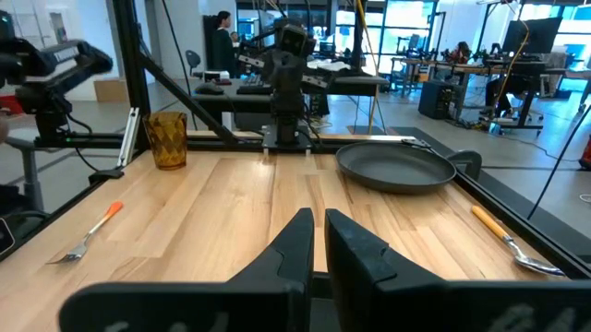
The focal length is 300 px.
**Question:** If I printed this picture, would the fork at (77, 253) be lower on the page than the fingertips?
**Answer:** Yes.

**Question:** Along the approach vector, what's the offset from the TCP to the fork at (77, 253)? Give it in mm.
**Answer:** 235 millimeters.

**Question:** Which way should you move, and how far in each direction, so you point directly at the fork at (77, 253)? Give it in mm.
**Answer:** 300 millimeters to the left; 191 millimeters down.

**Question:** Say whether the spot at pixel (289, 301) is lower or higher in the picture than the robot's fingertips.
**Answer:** Lower.

